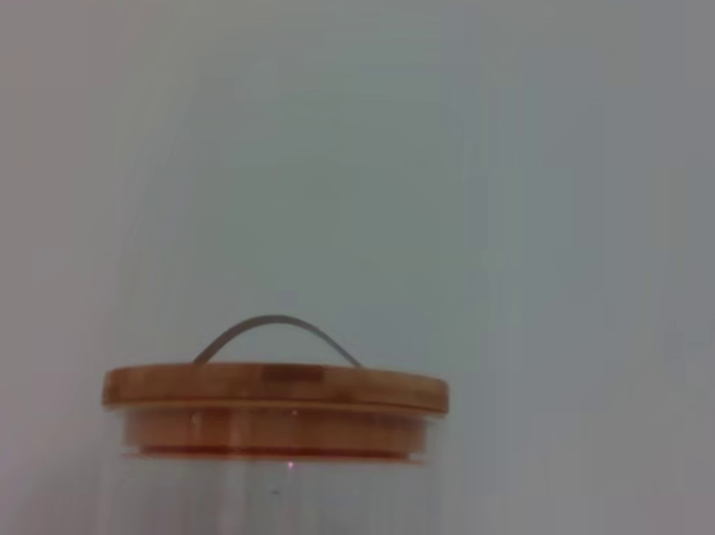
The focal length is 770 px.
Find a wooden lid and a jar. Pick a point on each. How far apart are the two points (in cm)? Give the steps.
Wooden lid: at (179, 385), depth ≈ 28.1 cm
Jar: at (227, 449), depth ≈ 27.8 cm
Gap in the image plane ≈ 2.9 cm
Depth gap = 28.1 - 27.8 = 0.3 cm
Distance = √(gap in the image plane² + depth gap²) = √(2.9² + 0.3²) = 2.9 cm
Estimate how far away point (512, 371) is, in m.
0.544
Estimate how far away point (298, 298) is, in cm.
48.5
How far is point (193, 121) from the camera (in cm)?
49.6
